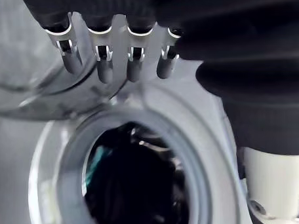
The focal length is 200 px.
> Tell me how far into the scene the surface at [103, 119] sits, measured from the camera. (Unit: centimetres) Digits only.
41.4
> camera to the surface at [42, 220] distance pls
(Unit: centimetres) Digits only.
45.0
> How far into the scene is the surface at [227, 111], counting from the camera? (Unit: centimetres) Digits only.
7.8
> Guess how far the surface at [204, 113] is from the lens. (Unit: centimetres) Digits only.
30.6
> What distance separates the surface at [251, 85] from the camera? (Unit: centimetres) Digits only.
6.4
